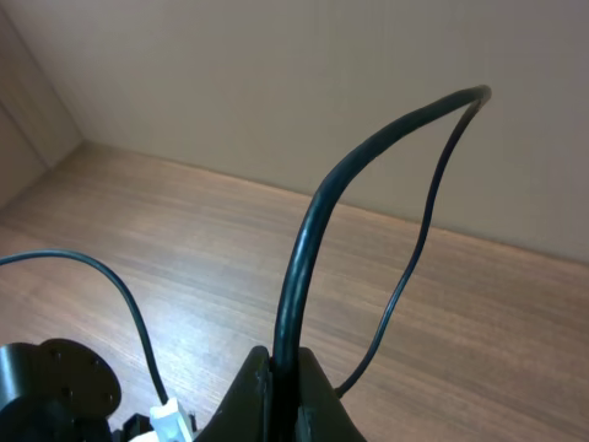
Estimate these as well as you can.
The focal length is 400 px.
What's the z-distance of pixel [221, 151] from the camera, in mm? 748 millimetres
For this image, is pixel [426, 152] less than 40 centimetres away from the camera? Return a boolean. False
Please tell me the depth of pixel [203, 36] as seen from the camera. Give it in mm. 567 millimetres
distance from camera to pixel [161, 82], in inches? 26.8 inches
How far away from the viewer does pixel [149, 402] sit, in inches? 20.0 inches
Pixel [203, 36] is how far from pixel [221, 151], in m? 0.226 metres
